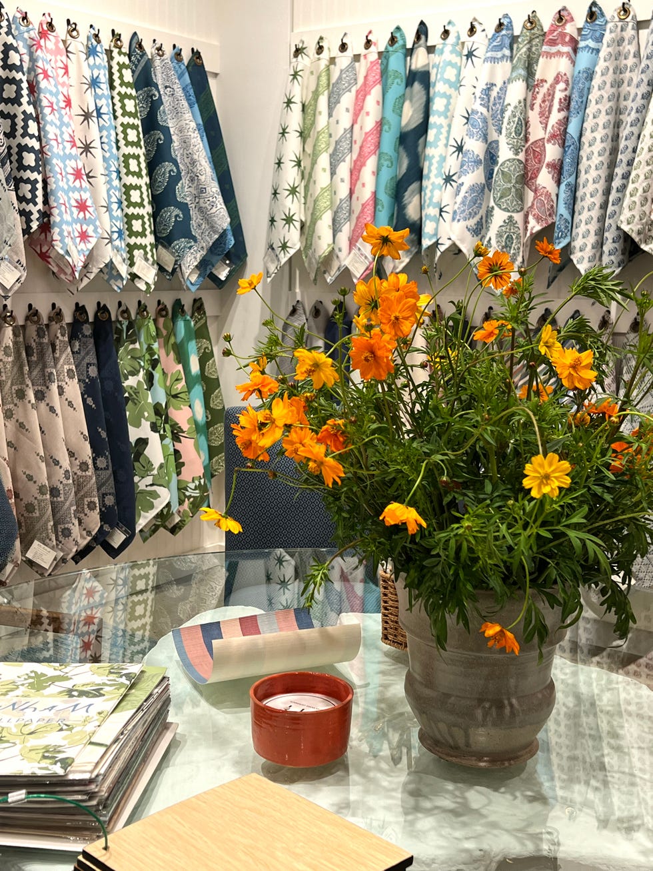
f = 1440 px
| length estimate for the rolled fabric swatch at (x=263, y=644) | 0.7 feet |
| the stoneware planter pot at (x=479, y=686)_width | 0.6 feet |
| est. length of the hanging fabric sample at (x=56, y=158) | 2.0 feet |
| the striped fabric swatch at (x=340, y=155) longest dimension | 2.1 feet |
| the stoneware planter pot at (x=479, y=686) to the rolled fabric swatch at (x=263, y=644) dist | 1.1 feet |
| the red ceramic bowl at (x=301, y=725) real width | 0.4 feet |
